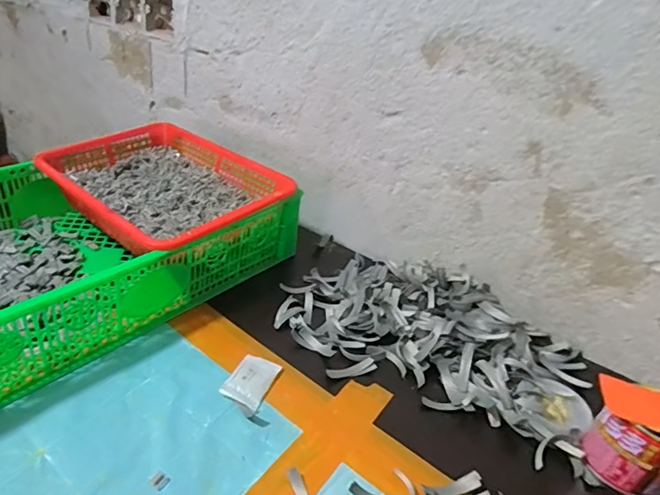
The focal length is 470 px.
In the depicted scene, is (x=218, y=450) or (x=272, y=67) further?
(x=272, y=67)

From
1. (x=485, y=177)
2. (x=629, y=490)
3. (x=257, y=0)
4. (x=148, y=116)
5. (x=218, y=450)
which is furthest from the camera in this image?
(x=148, y=116)

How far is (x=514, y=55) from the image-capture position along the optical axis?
527 millimetres

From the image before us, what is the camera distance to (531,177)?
0.56m

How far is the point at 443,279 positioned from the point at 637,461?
24.1 centimetres

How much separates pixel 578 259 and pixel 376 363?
247 mm

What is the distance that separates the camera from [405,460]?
42.4 cm

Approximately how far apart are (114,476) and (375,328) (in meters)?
0.32

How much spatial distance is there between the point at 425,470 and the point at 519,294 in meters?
0.27

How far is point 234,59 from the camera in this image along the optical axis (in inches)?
28.69

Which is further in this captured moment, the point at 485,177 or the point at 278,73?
the point at 278,73

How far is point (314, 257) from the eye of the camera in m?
0.72

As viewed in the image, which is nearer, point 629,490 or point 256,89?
point 629,490

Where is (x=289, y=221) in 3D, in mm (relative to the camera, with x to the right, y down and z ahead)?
(-58, -34, 643)

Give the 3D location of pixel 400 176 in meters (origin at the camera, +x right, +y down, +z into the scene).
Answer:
(0.087, -0.091, 0.642)

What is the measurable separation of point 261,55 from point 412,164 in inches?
11.13

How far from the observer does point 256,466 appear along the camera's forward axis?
38.6 cm

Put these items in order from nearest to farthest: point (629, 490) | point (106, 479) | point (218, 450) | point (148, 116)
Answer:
point (106, 479)
point (218, 450)
point (629, 490)
point (148, 116)

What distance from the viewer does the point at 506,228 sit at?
59.5cm

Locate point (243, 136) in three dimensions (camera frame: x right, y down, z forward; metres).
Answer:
(-0.145, -0.181, 0.768)

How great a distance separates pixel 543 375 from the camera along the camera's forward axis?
0.53m

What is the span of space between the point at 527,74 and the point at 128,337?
1.626ft

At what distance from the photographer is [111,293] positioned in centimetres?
43.5
